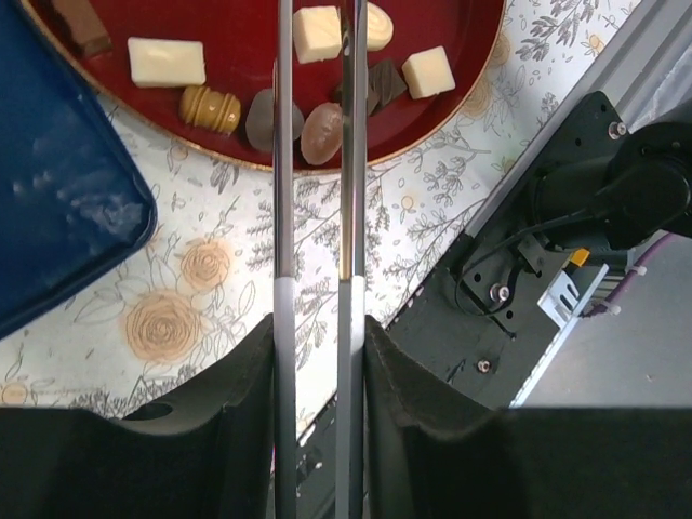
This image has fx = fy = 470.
Along the image's vertical axis, the red plate located at (457, 24) is displaced from the blue lid located at (11, 210) in this direction: up.
As viewed by the camera, the gripper fingers sit, relative to the red plate located at (457, 24), on the left.
The photo shows the red plate located at (457, 24), relative to the blue lid located at (11, 210), on the right.
